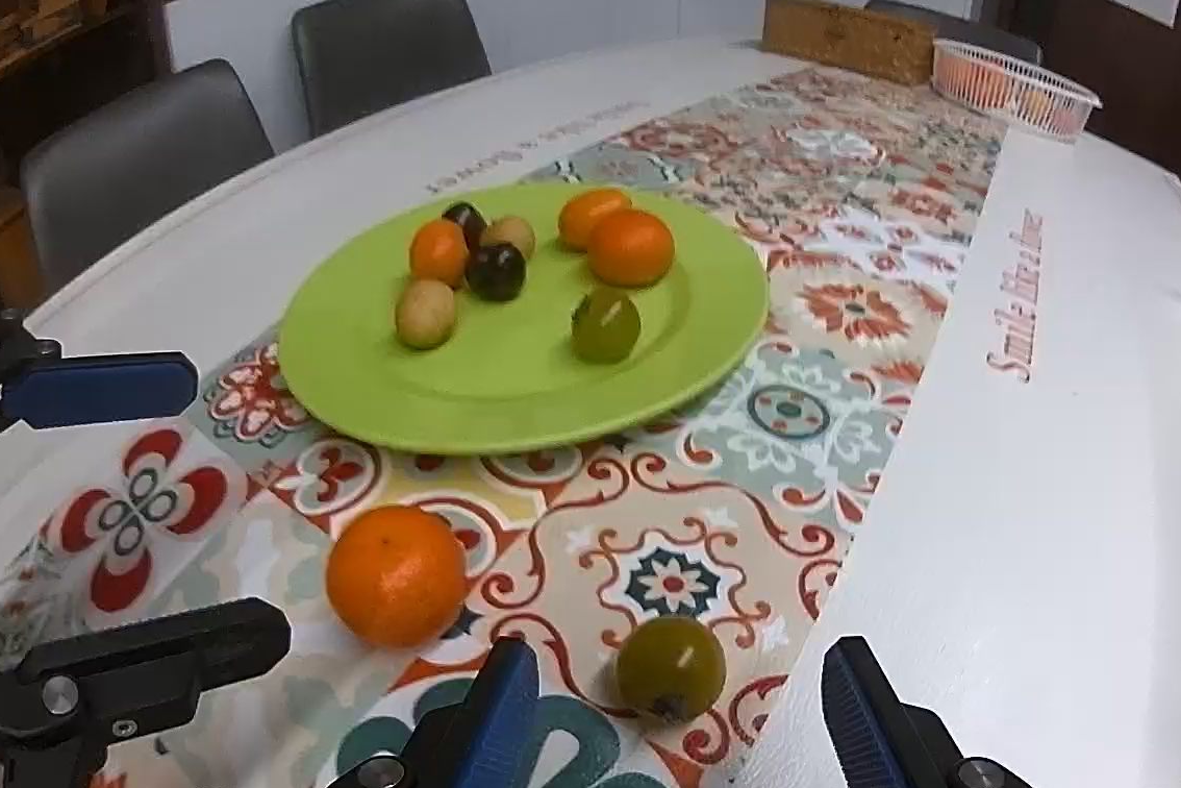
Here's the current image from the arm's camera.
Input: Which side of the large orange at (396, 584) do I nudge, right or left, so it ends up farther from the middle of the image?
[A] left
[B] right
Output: B
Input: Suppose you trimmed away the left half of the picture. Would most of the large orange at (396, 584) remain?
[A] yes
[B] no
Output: B
